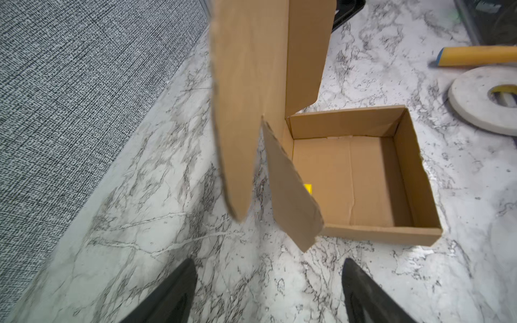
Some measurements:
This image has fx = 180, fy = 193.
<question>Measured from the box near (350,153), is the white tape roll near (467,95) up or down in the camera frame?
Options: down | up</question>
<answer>up</answer>
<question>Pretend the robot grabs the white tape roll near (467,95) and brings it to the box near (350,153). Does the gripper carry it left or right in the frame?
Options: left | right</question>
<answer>left</answer>
